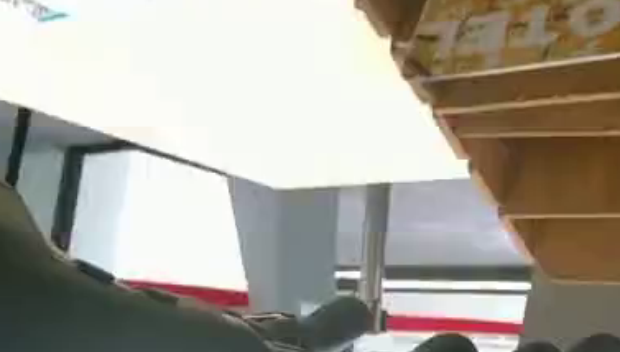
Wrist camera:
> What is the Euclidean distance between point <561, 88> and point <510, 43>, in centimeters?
Around 5.8 cm.
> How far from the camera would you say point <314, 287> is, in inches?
Around 65.4 in.
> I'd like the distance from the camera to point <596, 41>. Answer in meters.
Around 0.109 m.
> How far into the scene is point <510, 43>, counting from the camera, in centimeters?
Around 12.1 cm.
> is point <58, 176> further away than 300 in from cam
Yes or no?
No.
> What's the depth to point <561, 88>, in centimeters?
Around 17.1 cm.
